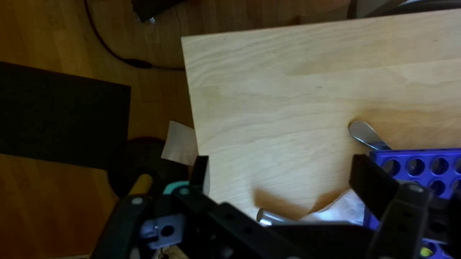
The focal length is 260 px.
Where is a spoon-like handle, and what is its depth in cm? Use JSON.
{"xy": [365, 134], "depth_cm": 37.3}
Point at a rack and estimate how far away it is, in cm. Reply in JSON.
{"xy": [403, 154], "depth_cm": 35.3}
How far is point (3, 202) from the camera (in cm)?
123.1
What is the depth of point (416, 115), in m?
0.368
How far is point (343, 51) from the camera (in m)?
0.344
